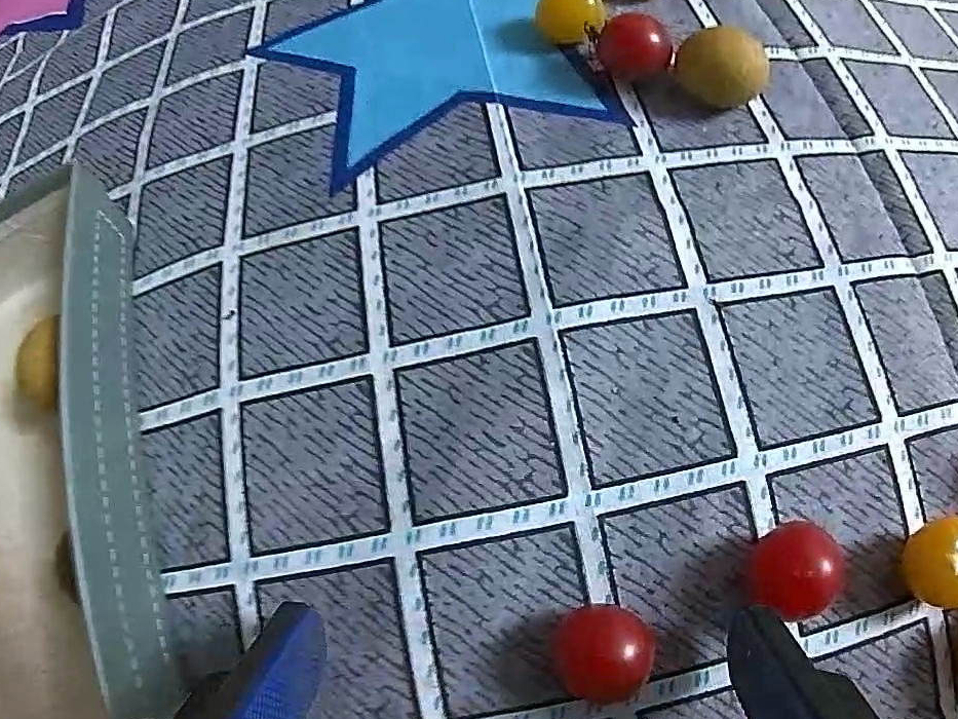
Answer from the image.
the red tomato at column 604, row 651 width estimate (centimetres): 2.0
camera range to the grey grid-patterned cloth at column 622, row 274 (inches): 5.9
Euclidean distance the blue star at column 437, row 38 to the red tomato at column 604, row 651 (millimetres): 187
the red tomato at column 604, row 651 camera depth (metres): 0.113
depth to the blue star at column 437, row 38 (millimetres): 176
